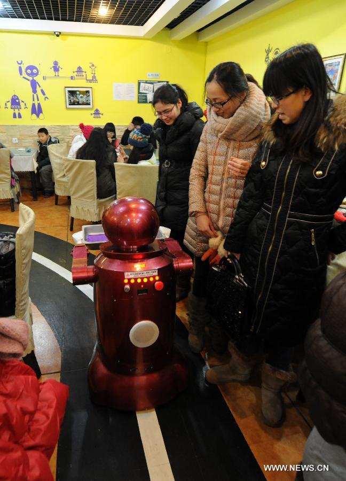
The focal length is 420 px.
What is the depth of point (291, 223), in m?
1.699
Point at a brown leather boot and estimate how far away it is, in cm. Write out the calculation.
Pixel: (274, 394)
Edge pixels: (271, 427), (276, 368)
Apparent size = √((276 − 271)² + (427 − 368)²) = 59 px
Actual size ≈ 28.4 cm
Distance from the camera = focal length × actual size / apparent size = 420 × 28.4 / 59 = 202.2 cm
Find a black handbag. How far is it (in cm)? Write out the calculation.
Pixel: (228, 296)
Edge pixels: (223, 257), (232, 338)
Apparent size = √((232 − 223)² + (338 − 257)²) = 81 px
Actual size ≈ 37.9 cm
Distance from the camera = focal length × actual size / apparent size = 420 × 37.9 / 81 = 196.5 cm
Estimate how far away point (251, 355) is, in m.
2.113
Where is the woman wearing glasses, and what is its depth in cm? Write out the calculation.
Pixel: (220, 179)
Edge pixels: (193, 350), (237, 64)
Apparent size = √((237 − 193)² + (350 − 64)²) = 289 px
Actual size ≈ 140.2 cm
Distance from the camera = focal length × actual size / apparent size = 420 × 140.2 / 289 = 203.8 cm
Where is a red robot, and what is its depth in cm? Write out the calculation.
Pixel: (134, 309)
Edge pixels: (130, 197), (138, 409)
Apparent size = √((138 − 130)² + (409 − 197)²) = 212 px
Actual size ≈ 96.8 cm
Distance from the camera = focal length × actual size / apparent size = 420 × 96.8 / 212 = 191.8 cm
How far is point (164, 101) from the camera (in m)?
2.351
